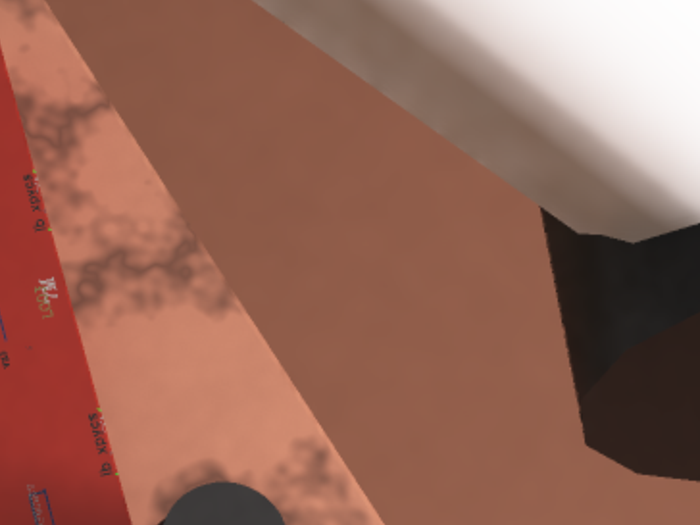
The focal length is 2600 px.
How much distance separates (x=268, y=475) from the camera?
0.728m

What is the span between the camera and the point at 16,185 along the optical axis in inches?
28.33

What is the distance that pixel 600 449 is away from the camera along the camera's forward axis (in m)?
0.328

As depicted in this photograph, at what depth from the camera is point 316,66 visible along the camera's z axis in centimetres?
160.7

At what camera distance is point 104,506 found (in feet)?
2.223

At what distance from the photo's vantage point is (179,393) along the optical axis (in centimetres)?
73.7
